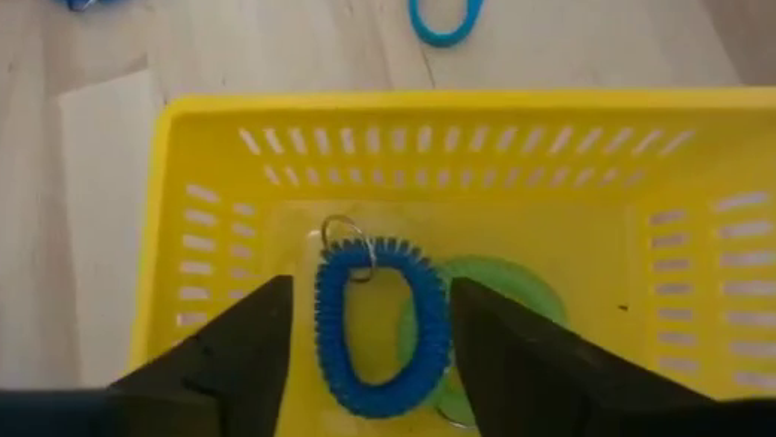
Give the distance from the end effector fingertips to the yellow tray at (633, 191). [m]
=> 0.093
